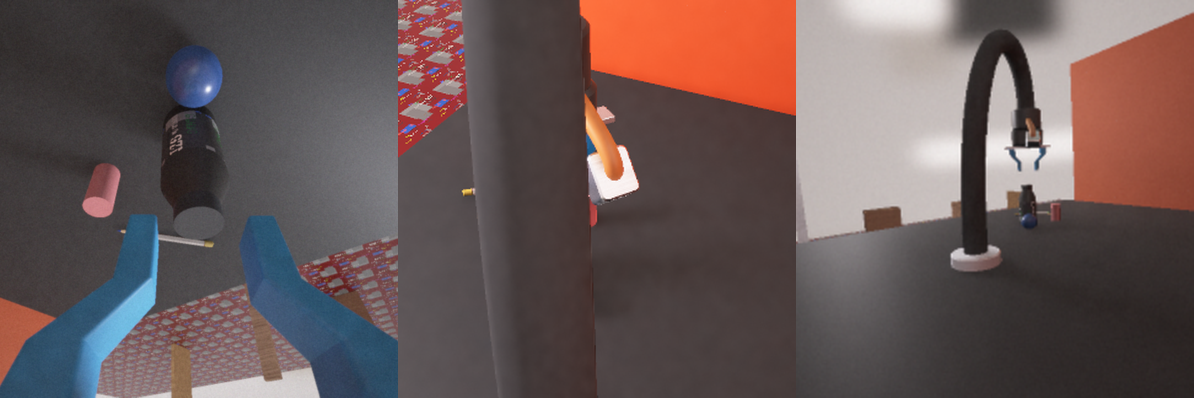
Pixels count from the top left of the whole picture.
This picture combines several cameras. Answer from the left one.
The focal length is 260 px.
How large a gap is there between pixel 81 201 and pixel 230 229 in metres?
0.184

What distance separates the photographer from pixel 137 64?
19.3 centimetres

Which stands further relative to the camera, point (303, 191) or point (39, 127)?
point (303, 191)

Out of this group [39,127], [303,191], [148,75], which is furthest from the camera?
[303,191]

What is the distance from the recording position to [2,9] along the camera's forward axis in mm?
162

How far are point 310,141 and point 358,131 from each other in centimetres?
4.1

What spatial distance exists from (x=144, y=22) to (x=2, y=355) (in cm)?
58.0

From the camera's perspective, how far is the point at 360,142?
0.856ft

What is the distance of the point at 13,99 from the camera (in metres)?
0.202

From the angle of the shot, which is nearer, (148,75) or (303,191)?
(148,75)

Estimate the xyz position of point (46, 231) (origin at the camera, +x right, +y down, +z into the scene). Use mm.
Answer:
(-193, 41, 317)

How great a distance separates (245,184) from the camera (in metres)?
0.287

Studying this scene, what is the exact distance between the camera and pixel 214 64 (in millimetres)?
171

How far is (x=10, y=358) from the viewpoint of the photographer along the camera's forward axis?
0.456 meters

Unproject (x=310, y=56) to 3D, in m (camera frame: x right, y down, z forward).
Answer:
(0.082, -0.106, 0.202)

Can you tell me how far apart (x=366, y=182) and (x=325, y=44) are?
16.4 centimetres

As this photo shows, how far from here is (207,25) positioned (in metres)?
0.181
